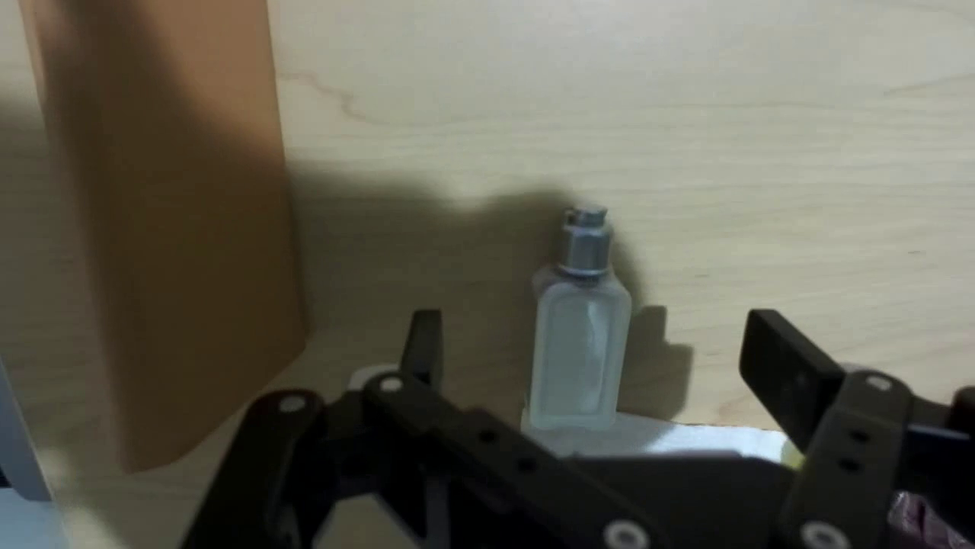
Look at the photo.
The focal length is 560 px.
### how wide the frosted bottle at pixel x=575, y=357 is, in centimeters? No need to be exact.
I'd say 3 centimeters.

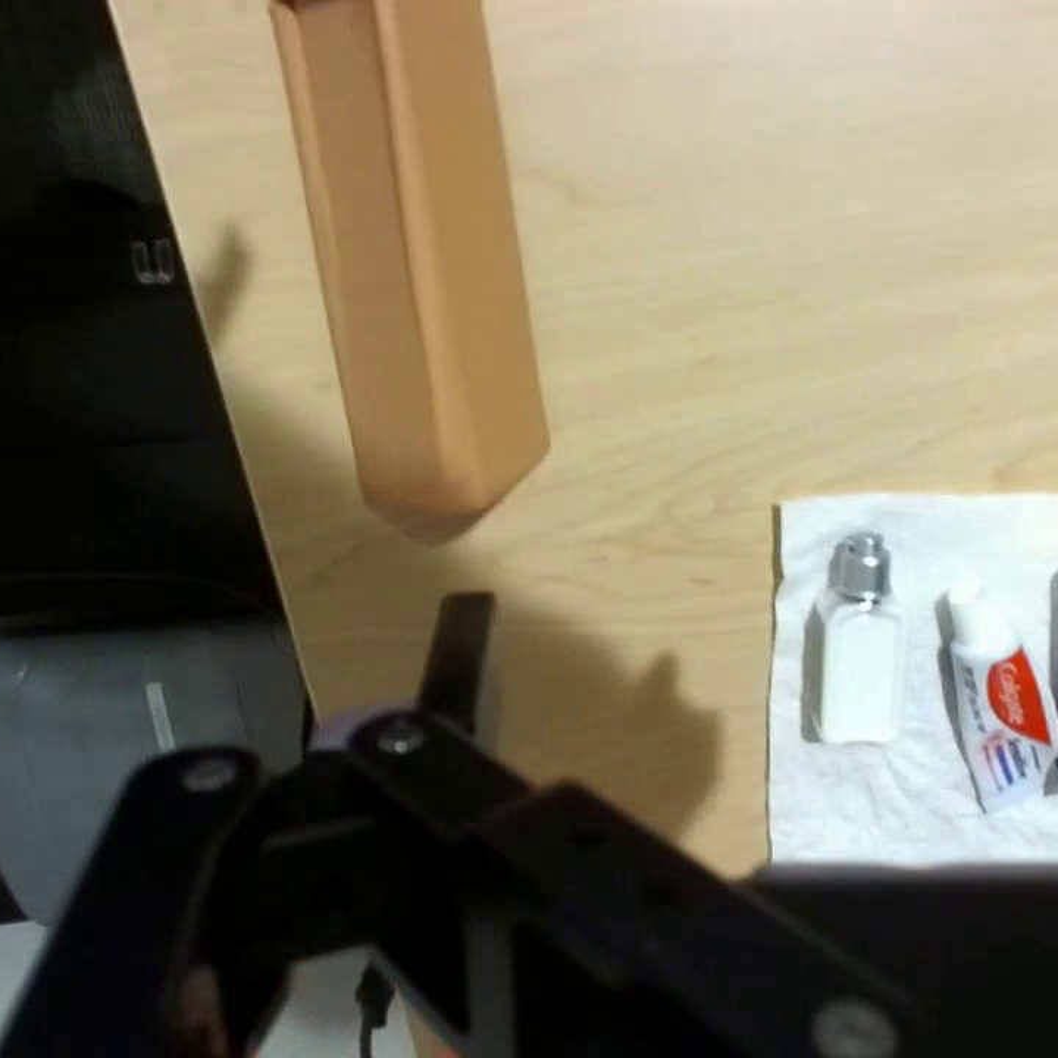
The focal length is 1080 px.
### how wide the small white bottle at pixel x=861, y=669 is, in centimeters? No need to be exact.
I'd say 3 centimeters.

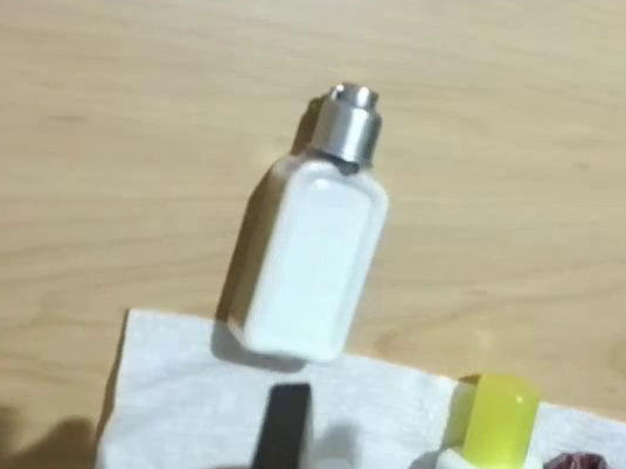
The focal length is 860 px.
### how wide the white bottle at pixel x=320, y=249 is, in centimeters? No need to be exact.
I'd say 4 centimeters.

